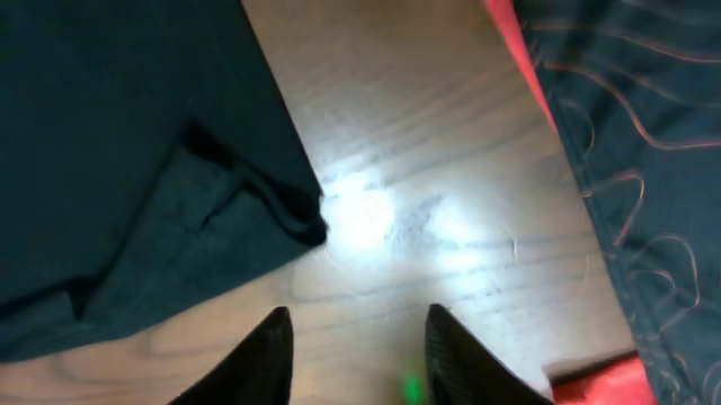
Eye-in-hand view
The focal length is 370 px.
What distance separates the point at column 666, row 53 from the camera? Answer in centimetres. 14.4cm, roughly.
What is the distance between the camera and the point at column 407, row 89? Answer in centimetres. It's roughly 16.5cm from the lens.
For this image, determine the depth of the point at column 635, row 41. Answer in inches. 5.6in or so.
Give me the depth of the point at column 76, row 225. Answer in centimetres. It's roughly 22.5cm from the lens.
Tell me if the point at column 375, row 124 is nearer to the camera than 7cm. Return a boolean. false
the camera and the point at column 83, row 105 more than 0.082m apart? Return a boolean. true
